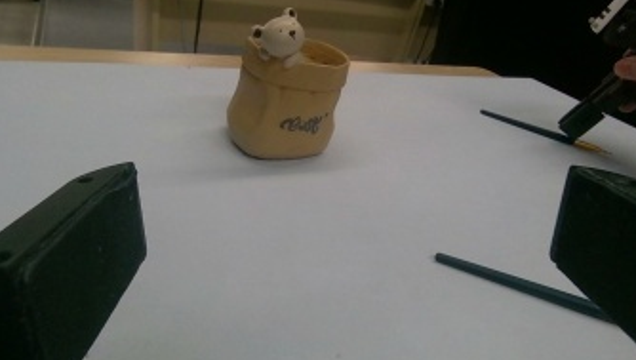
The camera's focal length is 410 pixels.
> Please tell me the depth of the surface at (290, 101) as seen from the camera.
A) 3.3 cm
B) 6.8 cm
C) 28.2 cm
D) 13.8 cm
C
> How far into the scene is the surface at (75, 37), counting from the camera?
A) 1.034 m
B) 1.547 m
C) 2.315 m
C
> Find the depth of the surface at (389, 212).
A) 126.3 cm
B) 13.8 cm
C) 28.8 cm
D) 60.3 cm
C
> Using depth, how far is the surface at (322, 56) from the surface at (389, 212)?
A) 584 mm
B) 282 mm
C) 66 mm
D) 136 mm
D
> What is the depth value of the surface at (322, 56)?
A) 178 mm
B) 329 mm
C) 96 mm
B
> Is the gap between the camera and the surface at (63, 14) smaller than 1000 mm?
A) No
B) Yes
A
